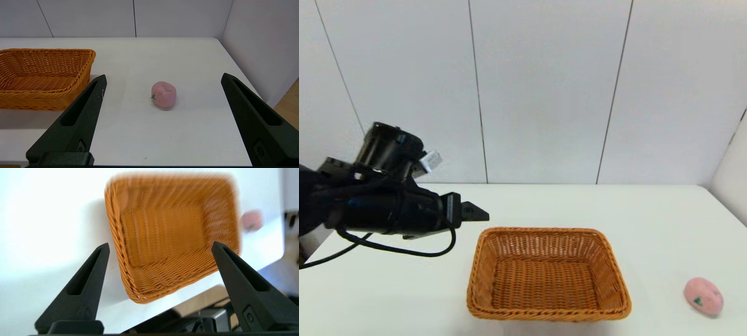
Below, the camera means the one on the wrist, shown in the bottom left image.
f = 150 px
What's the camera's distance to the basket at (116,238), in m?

0.212

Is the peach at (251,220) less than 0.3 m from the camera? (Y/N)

N.

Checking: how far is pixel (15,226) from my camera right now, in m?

0.227

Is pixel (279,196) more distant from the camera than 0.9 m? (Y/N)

N.

